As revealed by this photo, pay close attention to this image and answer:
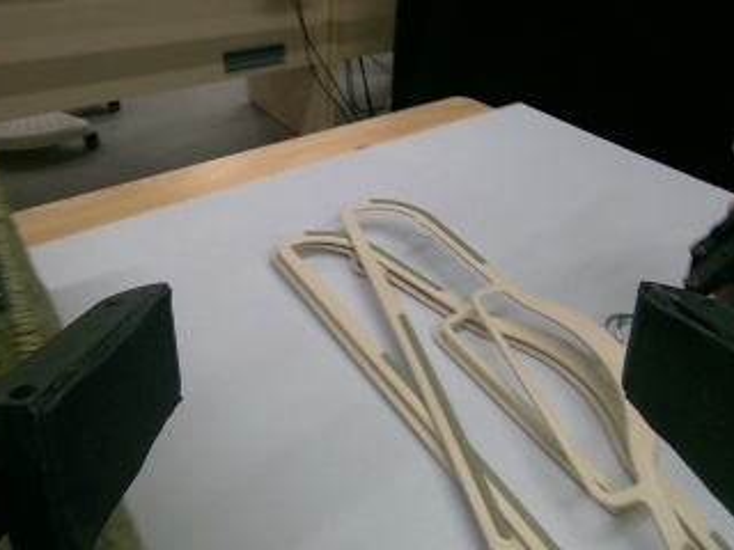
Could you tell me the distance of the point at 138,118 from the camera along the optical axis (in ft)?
6.466

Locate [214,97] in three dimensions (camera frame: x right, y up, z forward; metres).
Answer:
(-0.680, 0.792, 2.187)

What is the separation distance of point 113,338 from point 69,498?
0.022 meters

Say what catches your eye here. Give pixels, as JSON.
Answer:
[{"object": "hangers", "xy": [537, 315]}]

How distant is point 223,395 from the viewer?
293mm

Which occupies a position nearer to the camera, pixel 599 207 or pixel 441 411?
pixel 441 411

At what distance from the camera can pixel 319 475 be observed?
260 mm

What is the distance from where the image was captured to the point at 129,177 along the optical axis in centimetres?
162.9

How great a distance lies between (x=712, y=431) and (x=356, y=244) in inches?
12.95

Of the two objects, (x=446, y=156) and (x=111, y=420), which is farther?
(x=446, y=156)

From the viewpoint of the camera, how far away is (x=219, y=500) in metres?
0.245

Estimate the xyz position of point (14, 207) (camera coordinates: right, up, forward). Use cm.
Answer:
(-106.3, 20.4, 145.4)

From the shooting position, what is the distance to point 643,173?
1.829ft

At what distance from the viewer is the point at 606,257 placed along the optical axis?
0.431m

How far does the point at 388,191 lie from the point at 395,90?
1164mm

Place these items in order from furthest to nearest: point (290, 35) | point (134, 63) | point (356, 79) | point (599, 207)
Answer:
1. point (356, 79)
2. point (290, 35)
3. point (134, 63)
4. point (599, 207)

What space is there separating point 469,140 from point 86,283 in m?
0.436

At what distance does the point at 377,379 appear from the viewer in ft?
1.020
